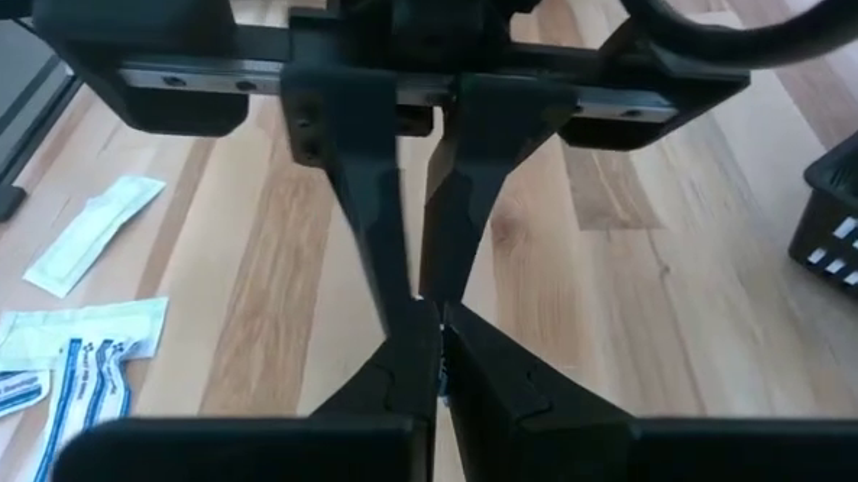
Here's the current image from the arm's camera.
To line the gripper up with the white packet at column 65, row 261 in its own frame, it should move 197 mm left and 49 mm down.
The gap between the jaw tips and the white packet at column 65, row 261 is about 249 mm.
